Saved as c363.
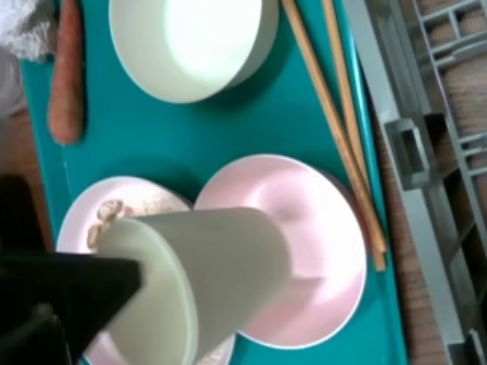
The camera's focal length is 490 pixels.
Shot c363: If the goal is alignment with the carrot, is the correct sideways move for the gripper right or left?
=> Left
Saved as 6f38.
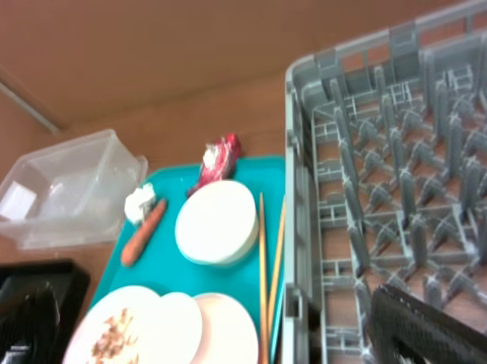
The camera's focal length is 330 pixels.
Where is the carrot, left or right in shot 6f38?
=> Left
